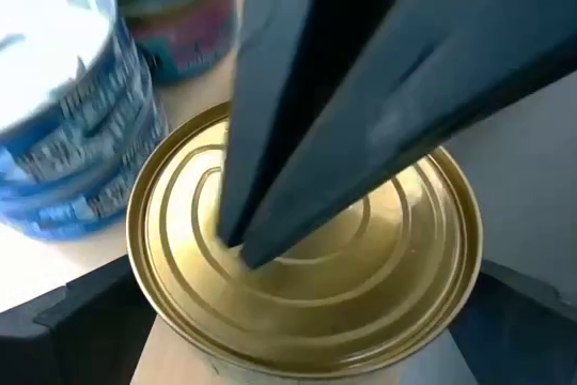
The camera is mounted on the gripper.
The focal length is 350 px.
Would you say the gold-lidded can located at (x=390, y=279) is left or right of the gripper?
Hmm, right.
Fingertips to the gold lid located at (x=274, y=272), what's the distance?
Around 0.033m to the gold lid located at (x=274, y=272).
